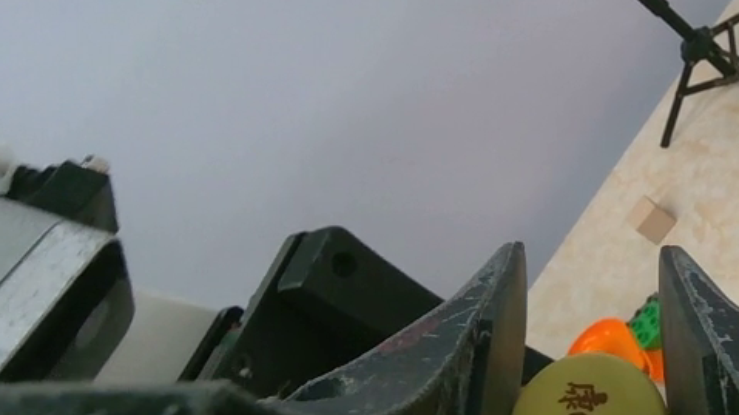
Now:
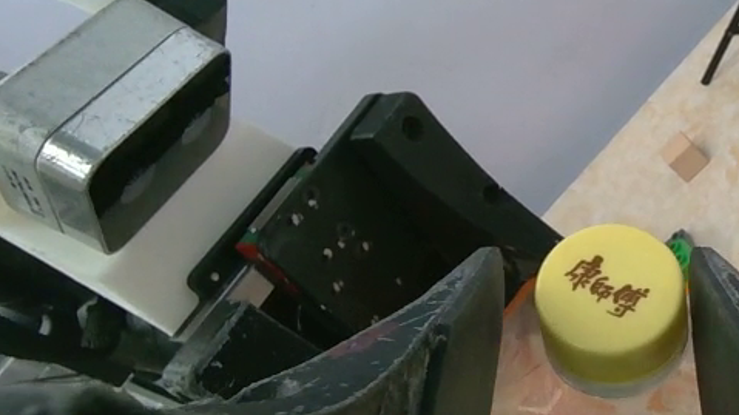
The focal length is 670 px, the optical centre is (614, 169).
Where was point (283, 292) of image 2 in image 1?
moved
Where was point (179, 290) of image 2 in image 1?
hidden
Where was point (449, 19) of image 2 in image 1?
[408, 116]
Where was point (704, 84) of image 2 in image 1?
[663, 147]
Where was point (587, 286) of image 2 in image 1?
moved
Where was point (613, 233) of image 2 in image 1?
moved
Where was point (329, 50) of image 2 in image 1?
[292, 161]
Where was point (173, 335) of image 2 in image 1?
out of view
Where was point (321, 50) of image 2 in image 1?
[285, 162]
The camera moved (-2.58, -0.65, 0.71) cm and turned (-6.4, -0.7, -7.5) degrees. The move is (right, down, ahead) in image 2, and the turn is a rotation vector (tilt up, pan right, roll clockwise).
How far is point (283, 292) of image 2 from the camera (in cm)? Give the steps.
Match in image 1: it moved, so can't triangulate
Estimated depth ≈ 17.9 cm
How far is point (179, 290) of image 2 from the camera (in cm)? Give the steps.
Match in image 1: hidden, so can't triangulate
Estimated depth ≈ 16.2 cm
